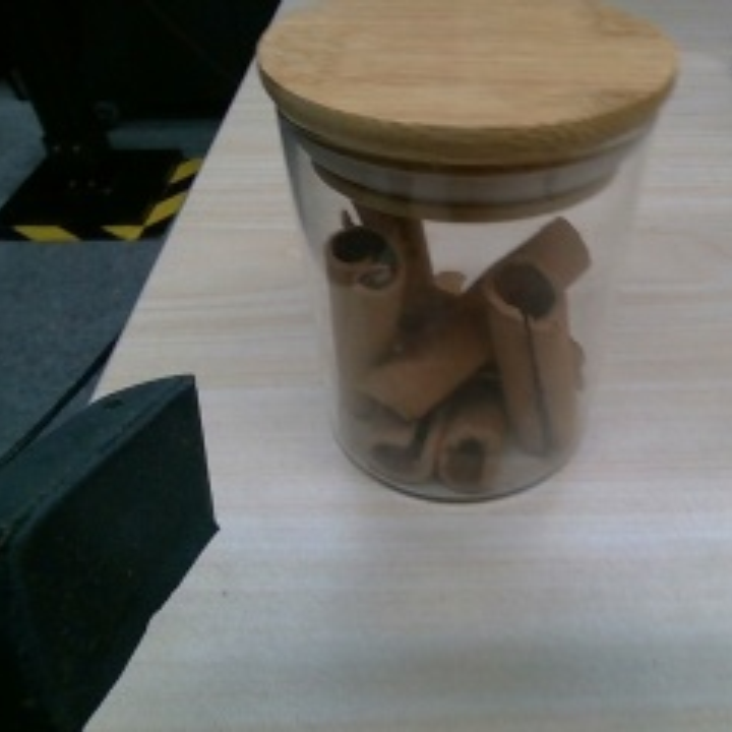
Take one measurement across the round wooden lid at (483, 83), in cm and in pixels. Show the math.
True span ≈ 6.0 cm
Opposite edges: (266, 83), (669, 83)
Apparent span = 669 − 266 = 403 px
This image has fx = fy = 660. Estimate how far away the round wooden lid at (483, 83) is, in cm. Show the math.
Depth = focal length × true span / apparent span = 660 × 6.0 / 403 = 9.8 cm
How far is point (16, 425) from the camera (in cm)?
99.1
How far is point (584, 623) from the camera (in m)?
0.132
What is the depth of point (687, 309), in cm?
20.3
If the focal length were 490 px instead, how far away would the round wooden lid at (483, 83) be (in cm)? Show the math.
Depth = focal length × true span / apparent span = 490 × 6.0 / 403 = 7.3 cm
